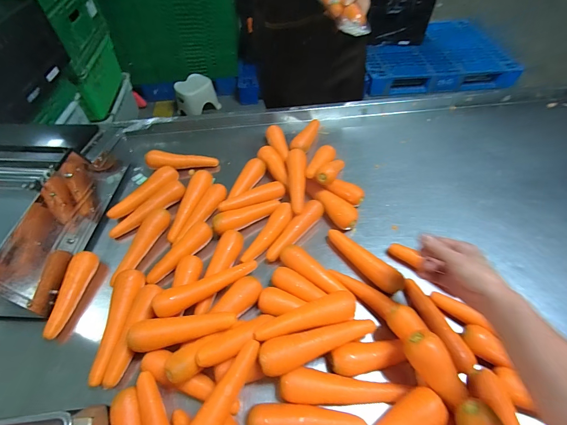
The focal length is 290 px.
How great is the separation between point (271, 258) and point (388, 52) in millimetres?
2472

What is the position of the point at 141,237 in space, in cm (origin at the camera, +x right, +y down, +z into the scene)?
(-29.5, 5.2, 61.1)

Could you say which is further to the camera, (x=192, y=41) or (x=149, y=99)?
(x=149, y=99)

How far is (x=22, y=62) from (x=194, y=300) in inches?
43.64

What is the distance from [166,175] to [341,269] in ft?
1.521

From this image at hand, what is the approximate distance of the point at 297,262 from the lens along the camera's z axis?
556 millimetres

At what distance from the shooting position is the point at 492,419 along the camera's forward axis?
0.357 metres

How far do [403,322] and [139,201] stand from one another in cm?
59.9

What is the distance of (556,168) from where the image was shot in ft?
2.385

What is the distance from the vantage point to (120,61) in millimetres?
2236

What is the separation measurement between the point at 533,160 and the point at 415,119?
0.306m

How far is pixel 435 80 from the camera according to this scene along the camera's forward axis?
7.293ft

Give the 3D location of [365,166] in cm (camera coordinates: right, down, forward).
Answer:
(21.6, -12.2, 77.5)

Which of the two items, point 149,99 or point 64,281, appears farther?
point 149,99

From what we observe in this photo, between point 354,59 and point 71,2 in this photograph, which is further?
point 71,2

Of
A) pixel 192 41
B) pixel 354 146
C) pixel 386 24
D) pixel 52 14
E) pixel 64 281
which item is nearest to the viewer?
pixel 64 281

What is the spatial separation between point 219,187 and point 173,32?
6.413 ft

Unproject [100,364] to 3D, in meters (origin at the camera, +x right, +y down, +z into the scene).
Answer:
(-0.295, 0.244, 0.472)

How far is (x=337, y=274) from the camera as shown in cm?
55.3

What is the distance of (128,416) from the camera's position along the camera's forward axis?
417 mm

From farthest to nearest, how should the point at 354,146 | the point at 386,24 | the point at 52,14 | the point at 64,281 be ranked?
the point at 386,24 > the point at 52,14 > the point at 354,146 > the point at 64,281

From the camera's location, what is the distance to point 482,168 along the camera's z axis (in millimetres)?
722

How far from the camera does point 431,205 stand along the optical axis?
0.673m
